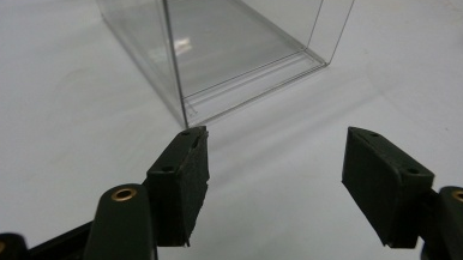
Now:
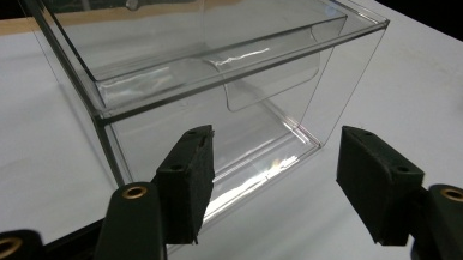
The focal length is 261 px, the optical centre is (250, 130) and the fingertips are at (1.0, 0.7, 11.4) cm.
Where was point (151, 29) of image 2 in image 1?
out of view
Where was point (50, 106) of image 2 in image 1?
[97, 33]
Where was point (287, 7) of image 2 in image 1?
out of view
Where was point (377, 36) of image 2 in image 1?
out of view
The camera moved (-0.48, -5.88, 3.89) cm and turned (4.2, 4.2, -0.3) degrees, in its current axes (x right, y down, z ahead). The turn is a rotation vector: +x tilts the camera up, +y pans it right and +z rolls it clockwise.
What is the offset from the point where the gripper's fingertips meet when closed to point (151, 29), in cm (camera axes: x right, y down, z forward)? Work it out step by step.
In image 1: out of view, so can't triangulate
Estimated depth ≈ 26.5 cm
Right of the camera ≈ -10.1 cm
Down from the camera ≈ -10.4 cm
From the fingertips = (right, down, depth) - fingertips = (-10.1, -10.4, 26.5) - (1.0, 0.7, 11.4) = (-11.1, -11.1, 15.1) cm
Between the fingers? no
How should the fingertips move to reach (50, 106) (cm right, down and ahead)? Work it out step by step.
In image 1: (97, 33)
Lens distortion: small
Corrected for the turn = (97, 33) rotated by (-4.2, -4.2, 0.3) degrees = (75, 49)
Shift in y = 49 - 106 = -57 px
Pixels from centre = 49 - 130 = -81 px
Depth = (focal length · move down - pixels from centre · move ahead) / shift = (261 · (-5.88) - (-81) · 3.89) / (-57) = (-1534.68 - (-315.09)) / (-57) = -1219.59 / (-57) = 21.4 cm
Right of the camera ≈ -16.6 cm
Down from the camera ≈ -2.1 cm
From the fingertips = (right, down, depth) - fingertips = (-16.6, -2.1, 21.4) - (1.0, 0.7, 11.4) = (-17.6, -2.8, 10.0) cm
Between the fingers? no
